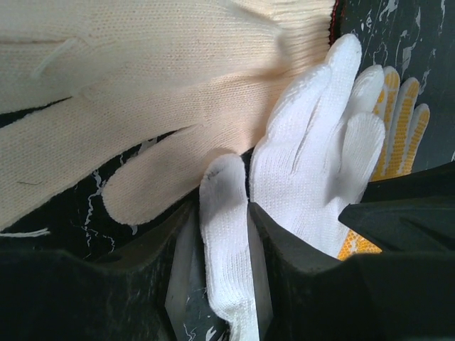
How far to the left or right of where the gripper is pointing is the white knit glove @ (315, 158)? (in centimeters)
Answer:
The horizontal offset in the image from the tool tip to the white knit glove @ (315, 158) is 5.8 centimeters right.
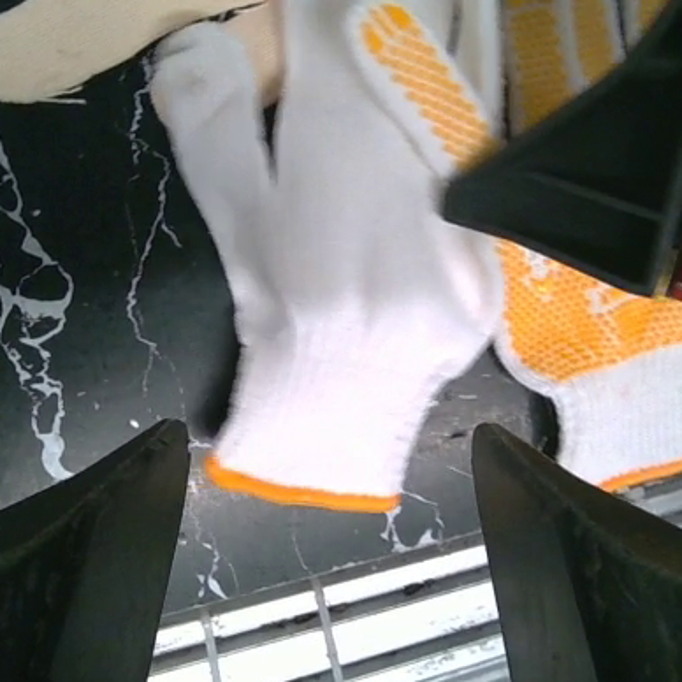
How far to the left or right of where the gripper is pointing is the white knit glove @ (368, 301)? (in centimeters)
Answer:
The horizontal offset in the image from the tool tip to the white knit glove @ (368, 301) is 1.2 centimeters right.
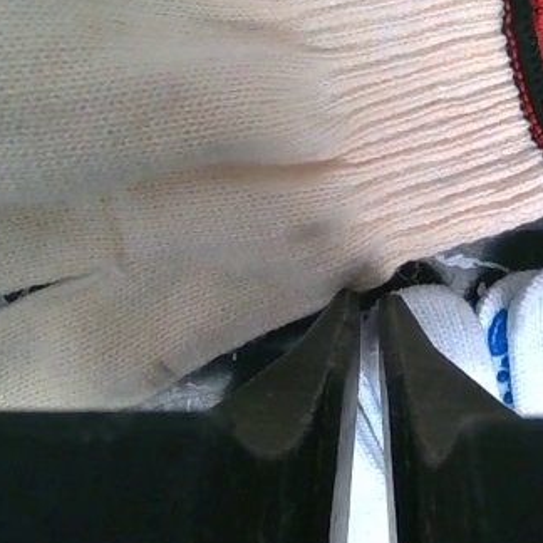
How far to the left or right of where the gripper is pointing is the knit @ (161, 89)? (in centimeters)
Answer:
The horizontal offset in the image from the tool tip to the knit @ (161, 89) is 3.6 centimeters left.
